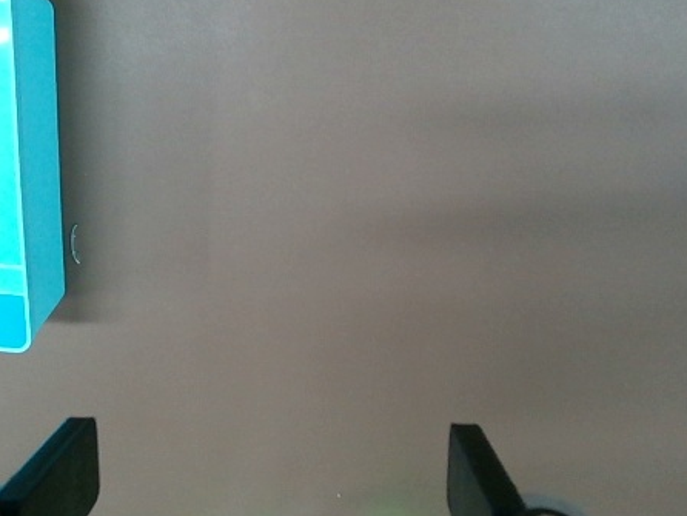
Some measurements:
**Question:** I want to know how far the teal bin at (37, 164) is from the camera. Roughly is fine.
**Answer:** 53 centimeters

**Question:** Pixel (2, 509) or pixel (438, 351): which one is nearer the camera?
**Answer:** Pixel (2, 509)

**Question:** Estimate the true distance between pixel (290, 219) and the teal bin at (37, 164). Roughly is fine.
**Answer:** 25 centimeters

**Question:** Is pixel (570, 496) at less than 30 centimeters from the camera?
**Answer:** No

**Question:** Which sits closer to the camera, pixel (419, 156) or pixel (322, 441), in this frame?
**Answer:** Pixel (419, 156)

